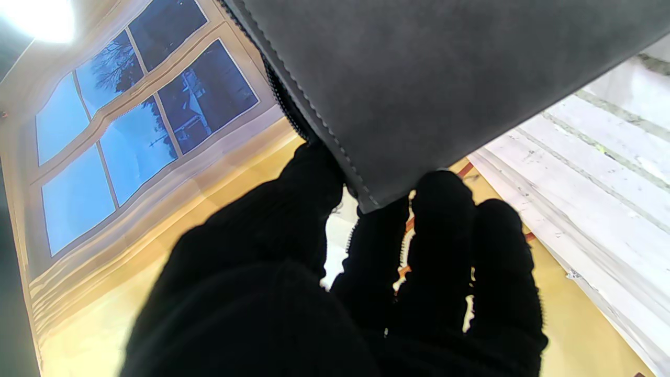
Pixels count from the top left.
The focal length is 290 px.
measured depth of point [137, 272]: 23.4 inches
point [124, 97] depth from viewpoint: 29.0 inches
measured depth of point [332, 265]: 20.0 inches
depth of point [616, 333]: 16.6 inches
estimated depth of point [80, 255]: 25.6 inches
